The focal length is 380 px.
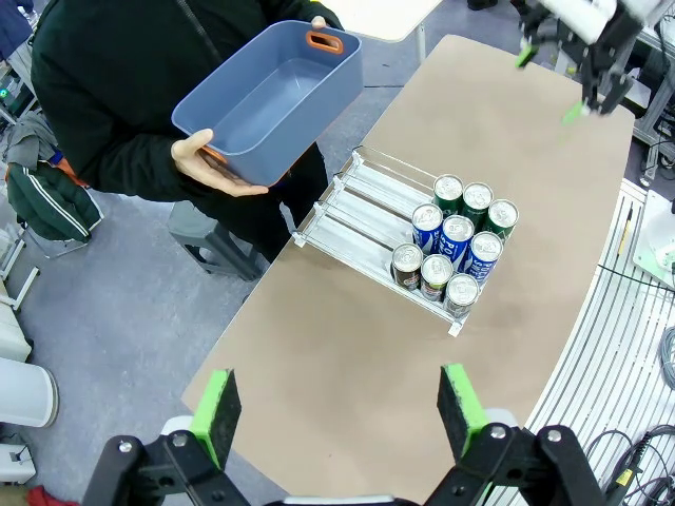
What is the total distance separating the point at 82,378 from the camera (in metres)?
1.726

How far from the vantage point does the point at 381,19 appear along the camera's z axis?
3.400 ft

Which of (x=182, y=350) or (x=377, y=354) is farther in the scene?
(x=182, y=350)

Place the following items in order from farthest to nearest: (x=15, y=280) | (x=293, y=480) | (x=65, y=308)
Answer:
(x=15, y=280) > (x=65, y=308) > (x=293, y=480)

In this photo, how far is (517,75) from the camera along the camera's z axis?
0.852 m

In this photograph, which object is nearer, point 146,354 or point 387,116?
point 387,116

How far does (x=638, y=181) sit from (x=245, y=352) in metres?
2.054

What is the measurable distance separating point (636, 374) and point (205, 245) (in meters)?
1.525

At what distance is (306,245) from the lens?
0.788m

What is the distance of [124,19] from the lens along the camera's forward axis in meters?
0.422

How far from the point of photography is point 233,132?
0.592m

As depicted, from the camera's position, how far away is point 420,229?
23.90 inches

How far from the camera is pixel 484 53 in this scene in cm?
89.9

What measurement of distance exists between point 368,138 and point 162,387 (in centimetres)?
152.2

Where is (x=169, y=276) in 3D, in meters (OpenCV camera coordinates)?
(-0.892, 0.111, 1.857)

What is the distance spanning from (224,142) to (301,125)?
154 millimetres

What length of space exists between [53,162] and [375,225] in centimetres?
188.8

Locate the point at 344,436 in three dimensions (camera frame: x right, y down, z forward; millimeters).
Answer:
(9, 330, 638)

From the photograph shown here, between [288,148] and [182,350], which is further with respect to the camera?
[182,350]

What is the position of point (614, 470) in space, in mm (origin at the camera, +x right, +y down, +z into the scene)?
(625, 489, 596)

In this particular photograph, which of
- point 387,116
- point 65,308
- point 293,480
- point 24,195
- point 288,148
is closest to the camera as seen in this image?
point 288,148

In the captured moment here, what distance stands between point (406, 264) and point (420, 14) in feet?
2.949

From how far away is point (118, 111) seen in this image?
524mm
